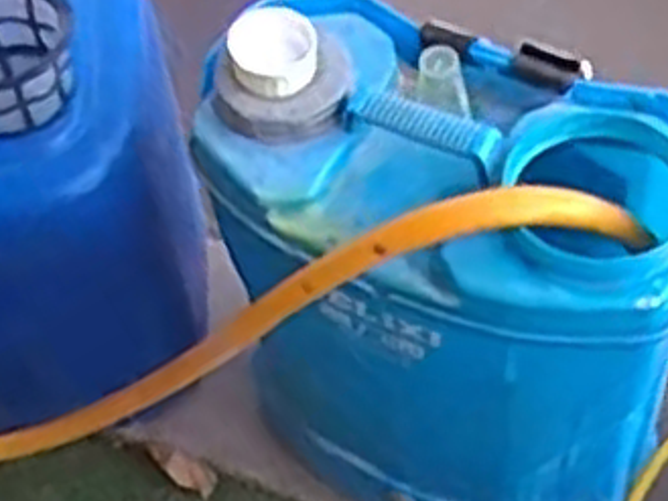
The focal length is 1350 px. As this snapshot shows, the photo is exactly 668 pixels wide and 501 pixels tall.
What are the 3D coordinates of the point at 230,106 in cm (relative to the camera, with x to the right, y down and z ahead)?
(-7.2, -10.1, 94.3)

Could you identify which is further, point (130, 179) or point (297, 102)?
point (130, 179)

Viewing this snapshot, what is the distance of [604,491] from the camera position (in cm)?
113.5

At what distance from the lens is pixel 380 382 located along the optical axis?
1044 millimetres

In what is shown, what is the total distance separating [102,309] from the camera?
3.509ft

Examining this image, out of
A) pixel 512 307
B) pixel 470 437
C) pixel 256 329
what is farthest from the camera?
pixel 470 437

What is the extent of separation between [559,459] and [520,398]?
11.2cm

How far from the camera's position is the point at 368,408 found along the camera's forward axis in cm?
110.9

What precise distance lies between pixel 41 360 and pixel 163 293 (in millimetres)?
116

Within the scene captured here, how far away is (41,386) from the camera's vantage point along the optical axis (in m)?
1.127

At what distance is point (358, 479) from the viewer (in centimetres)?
121.8

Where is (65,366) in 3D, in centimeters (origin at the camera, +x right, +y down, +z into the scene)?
(-21.8, 9.4, 110.4)

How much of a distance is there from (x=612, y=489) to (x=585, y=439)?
145 mm

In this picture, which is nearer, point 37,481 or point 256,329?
point 256,329

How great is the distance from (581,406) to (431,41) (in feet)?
0.929

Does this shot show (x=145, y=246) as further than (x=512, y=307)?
Yes

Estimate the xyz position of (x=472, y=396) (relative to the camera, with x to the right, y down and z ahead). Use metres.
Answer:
(0.102, 0.108, 0.990)

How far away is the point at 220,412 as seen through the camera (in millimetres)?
1373

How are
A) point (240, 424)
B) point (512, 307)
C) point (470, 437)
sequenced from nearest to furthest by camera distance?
point (512, 307), point (470, 437), point (240, 424)

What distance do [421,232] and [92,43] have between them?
0.355 metres

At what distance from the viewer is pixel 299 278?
916 millimetres

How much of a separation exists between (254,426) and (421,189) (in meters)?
0.502

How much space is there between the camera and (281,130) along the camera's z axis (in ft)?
3.108
